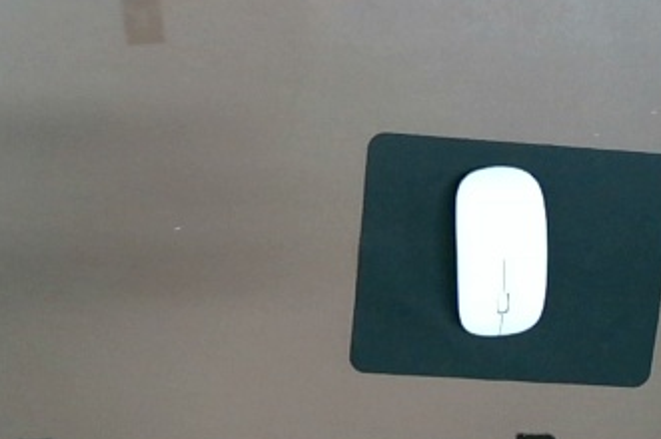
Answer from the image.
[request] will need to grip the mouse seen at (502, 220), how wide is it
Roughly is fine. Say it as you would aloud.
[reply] Fifty-nine millimetres.
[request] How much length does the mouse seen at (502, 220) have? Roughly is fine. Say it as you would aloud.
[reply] One hundred twelve millimetres.
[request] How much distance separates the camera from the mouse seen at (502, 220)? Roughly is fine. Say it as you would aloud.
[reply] Four hundred ninety-six millimetres.
